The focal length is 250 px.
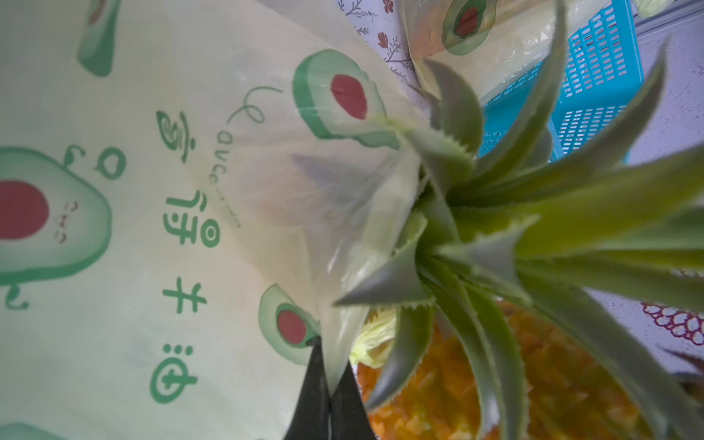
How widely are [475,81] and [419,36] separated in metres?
0.072

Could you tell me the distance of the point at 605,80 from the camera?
16.41 inches

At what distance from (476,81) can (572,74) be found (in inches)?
14.86

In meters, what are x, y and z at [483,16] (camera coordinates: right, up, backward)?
(0.123, 0.156, -0.203)

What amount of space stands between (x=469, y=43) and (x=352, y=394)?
0.270 metres

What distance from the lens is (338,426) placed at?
60mm

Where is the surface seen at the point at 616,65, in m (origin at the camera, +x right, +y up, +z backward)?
(0.460, 0.232, -0.401)

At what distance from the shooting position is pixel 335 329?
0.073 meters

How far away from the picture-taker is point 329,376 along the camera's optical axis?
0.075 metres

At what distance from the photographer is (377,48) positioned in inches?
9.97

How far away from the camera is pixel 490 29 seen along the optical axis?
0.205m

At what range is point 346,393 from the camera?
6.8cm

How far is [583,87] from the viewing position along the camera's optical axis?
1.439 ft

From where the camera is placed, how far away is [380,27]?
0.253 meters

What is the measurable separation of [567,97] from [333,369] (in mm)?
628

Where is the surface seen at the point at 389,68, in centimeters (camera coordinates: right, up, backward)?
(5.7, 14.9, -26.0)

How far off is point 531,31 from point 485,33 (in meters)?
0.032
